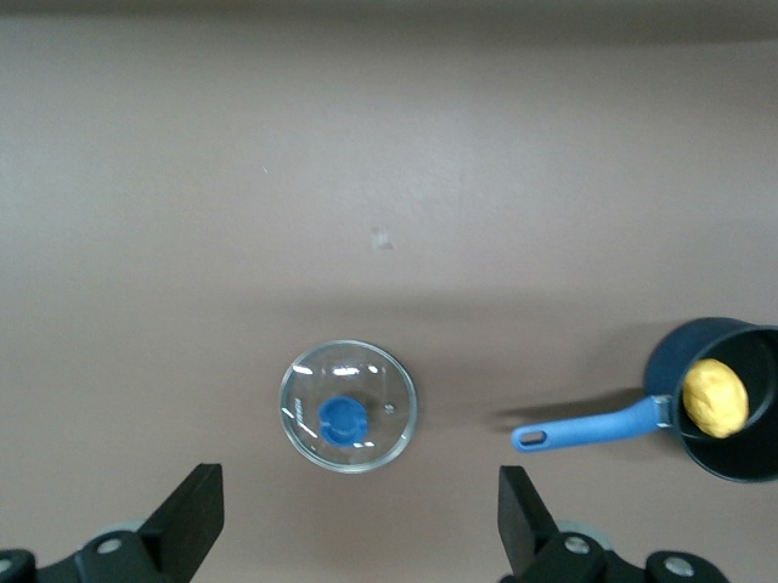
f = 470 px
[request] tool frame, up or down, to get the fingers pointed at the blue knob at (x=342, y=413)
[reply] Down
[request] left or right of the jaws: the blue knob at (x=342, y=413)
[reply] Left
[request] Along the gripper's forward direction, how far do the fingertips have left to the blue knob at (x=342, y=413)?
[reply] 0.366 m
